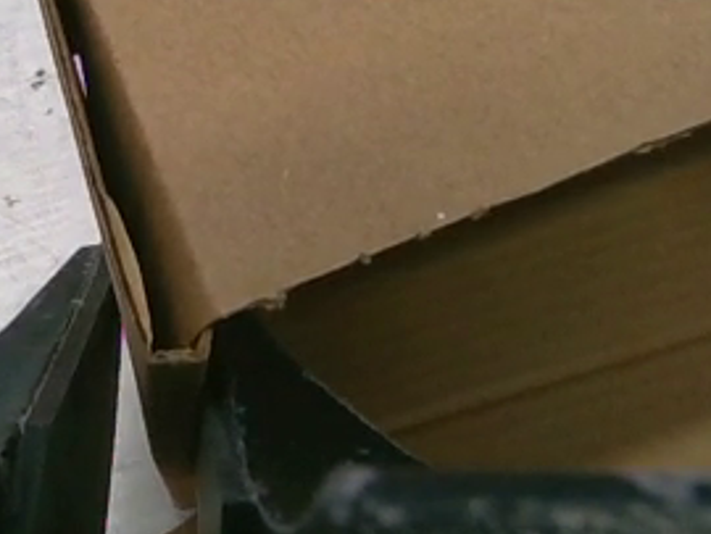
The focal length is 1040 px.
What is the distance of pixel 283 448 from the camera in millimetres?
83

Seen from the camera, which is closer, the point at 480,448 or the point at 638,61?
the point at 638,61

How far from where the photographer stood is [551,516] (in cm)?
3.5

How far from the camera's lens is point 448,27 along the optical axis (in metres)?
0.12

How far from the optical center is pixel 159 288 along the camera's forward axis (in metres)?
0.12

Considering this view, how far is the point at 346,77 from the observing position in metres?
0.11

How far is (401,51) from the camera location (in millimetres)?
116

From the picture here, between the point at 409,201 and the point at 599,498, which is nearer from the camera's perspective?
the point at 599,498

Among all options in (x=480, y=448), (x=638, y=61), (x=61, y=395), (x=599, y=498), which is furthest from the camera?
(x=480, y=448)

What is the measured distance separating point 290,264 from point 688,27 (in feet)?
0.17

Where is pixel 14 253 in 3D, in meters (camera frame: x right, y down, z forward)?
(-0.063, -0.002, 0.187)

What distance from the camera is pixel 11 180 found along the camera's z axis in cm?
19.3

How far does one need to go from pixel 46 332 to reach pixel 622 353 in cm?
10.8

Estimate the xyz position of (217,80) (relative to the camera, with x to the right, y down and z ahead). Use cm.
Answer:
(-1.5, -2.1, 11.4)

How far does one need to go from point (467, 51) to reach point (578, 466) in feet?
0.28

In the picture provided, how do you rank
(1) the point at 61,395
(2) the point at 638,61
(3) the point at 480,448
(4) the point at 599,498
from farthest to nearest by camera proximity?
(3) the point at 480,448, (2) the point at 638,61, (1) the point at 61,395, (4) the point at 599,498

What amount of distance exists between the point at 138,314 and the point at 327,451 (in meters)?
0.04

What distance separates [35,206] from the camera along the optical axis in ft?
0.63

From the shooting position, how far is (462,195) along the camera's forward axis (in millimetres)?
108

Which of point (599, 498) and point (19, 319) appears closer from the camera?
point (599, 498)

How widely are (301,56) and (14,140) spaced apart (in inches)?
4.00

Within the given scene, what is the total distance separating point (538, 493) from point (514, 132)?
0.08 meters

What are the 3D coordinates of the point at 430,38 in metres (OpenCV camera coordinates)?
(0.008, -0.026, 0.116)
